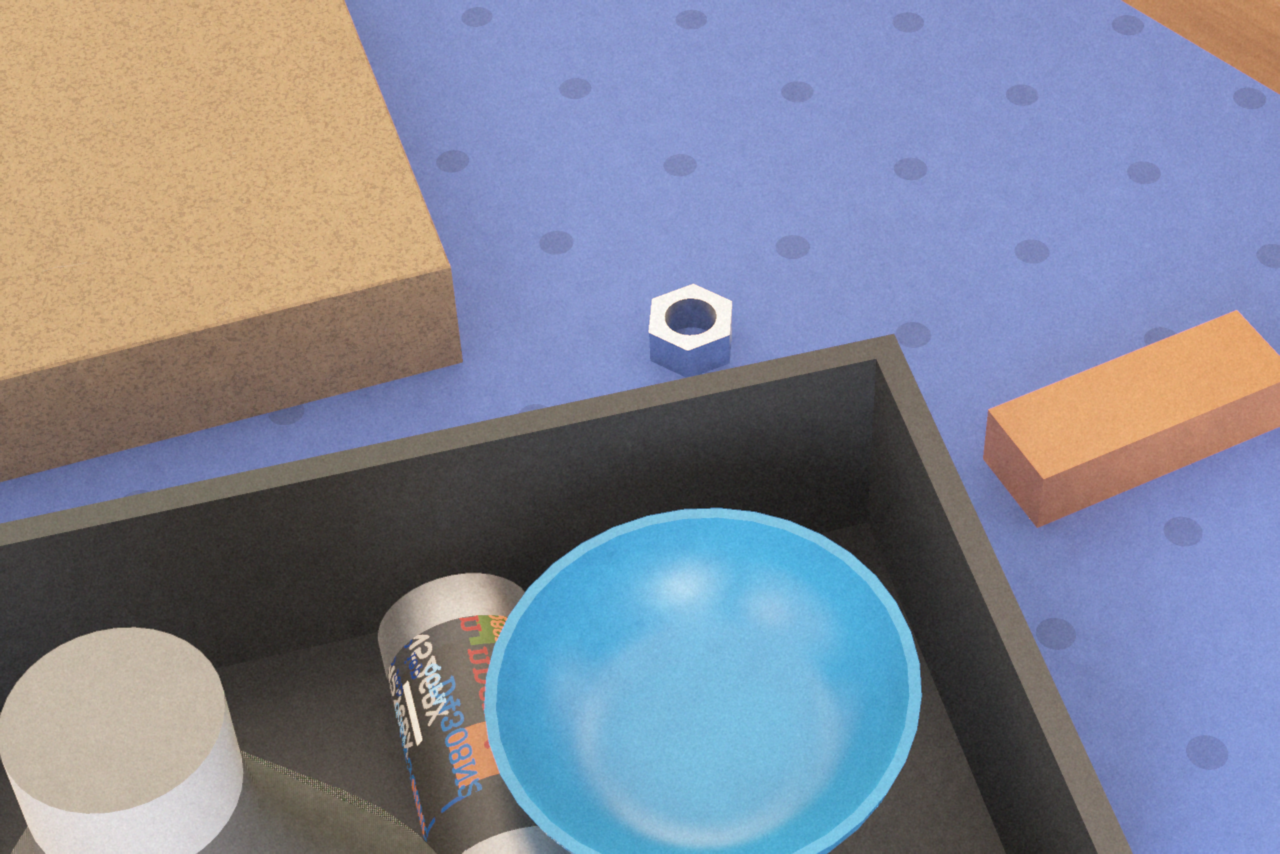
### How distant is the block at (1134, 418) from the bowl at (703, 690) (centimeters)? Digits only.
17.2

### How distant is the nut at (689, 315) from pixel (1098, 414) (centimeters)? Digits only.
13.9

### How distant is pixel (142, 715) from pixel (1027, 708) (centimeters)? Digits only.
33.1

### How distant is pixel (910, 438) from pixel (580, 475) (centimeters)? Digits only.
9.4

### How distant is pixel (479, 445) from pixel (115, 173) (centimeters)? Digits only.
19.7

